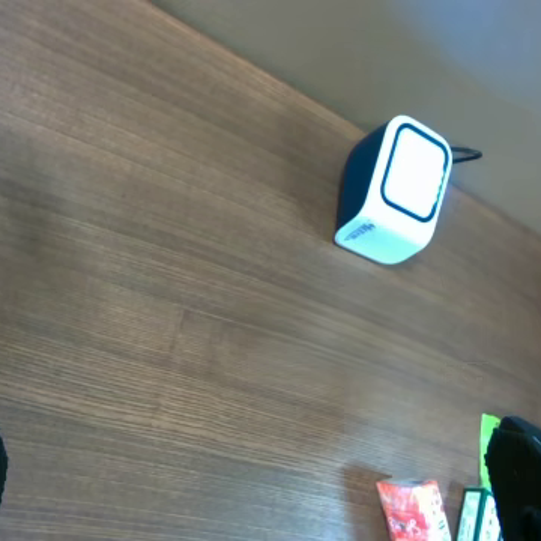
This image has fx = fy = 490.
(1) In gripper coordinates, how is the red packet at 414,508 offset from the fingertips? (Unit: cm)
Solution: 13.7 cm to the right, 27.9 cm down and 20.3 cm forward, gripper frame.
